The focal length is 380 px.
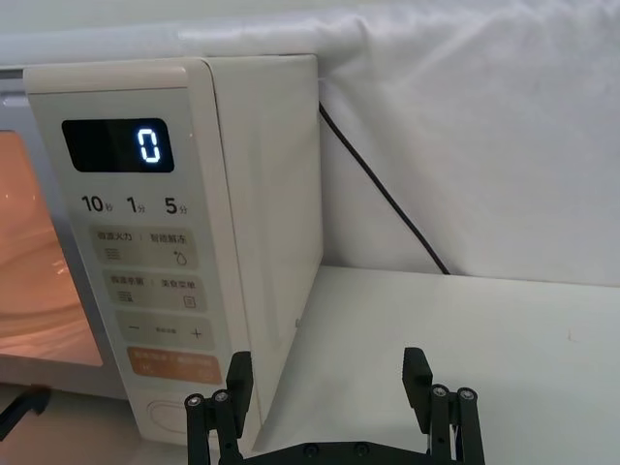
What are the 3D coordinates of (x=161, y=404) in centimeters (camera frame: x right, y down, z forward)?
(-9.7, 10.6, 24.3)

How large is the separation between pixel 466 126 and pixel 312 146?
0.526ft

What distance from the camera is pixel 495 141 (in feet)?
1.282

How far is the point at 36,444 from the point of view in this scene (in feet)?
0.924

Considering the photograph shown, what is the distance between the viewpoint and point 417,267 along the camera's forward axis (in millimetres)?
489

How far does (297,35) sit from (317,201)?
175mm

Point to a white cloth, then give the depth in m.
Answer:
(484,127), 0.387 m

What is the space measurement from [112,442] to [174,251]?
0.616 feet

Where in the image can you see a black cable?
(388,200)

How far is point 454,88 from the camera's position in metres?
0.378

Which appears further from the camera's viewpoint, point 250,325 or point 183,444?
point 183,444

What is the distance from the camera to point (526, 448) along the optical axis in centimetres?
26.3

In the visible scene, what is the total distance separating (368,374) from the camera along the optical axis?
0.332 metres

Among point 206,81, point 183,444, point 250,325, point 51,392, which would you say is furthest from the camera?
point 51,392

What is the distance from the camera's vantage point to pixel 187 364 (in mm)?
223

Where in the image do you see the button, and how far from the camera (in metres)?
(171, 415), 0.245 metres

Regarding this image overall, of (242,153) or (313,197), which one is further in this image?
(313,197)

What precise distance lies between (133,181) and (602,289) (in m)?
0.491

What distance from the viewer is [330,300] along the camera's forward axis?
1.436 feet

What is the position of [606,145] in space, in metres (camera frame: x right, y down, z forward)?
(0.284, -0.090, 0.366)
